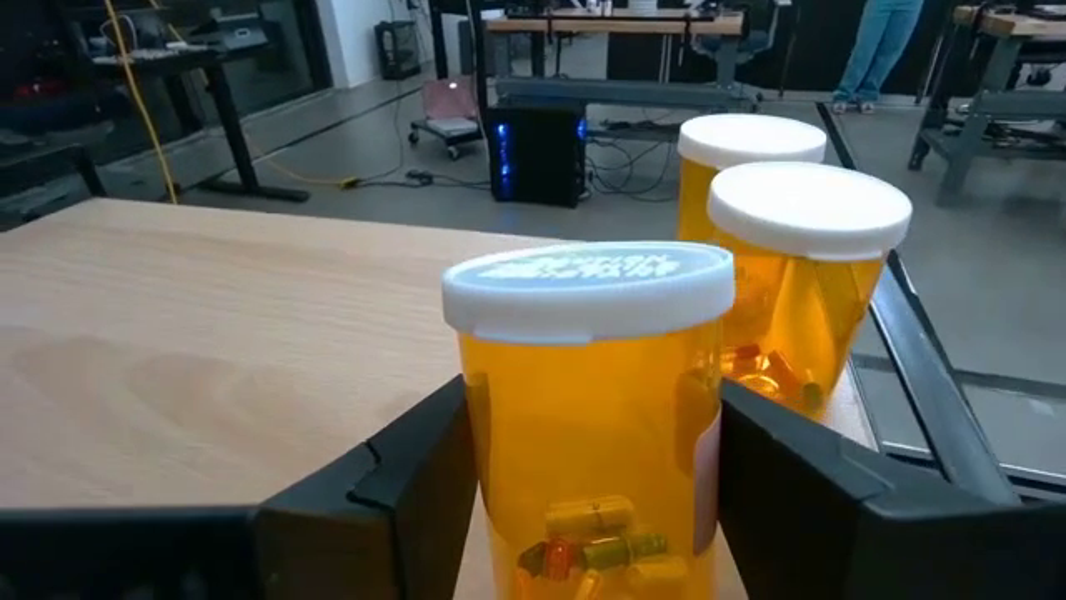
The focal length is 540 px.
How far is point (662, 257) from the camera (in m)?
0.089
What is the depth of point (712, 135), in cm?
17.2
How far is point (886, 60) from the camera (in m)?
3.729
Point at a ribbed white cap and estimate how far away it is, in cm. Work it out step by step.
Pixel: (727, 140)
Opposite edges: (678, 141), (825, 141)
Size in pixels = 825 − 678 = 147 px
Actual size ≈ 4.4 cm
Distance = focal length × actual size ÷ size in pixels = 540 × 4.4 ÷ 147 = 16.2 cm
